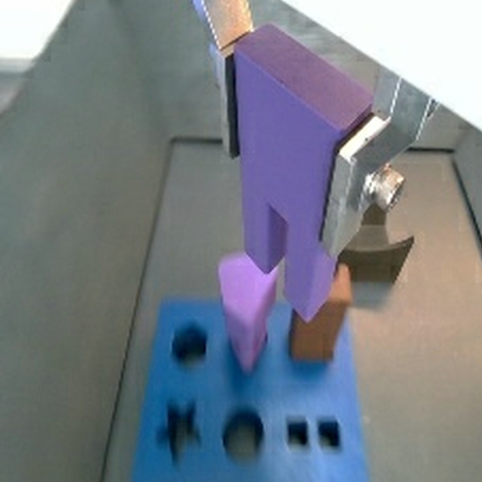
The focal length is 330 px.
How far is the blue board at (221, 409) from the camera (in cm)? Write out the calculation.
Real span ≈ 22.8 cm
Opposite edges: (143, 409), (359, 409)
Apparent span = 359 - 143 = 216 px
Distance = focal length × real span / apparent span = 330 × 22.8 / 216 = 34.8 cm
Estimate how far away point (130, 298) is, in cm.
44.6
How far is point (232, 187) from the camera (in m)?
0.567
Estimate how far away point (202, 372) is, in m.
0.366
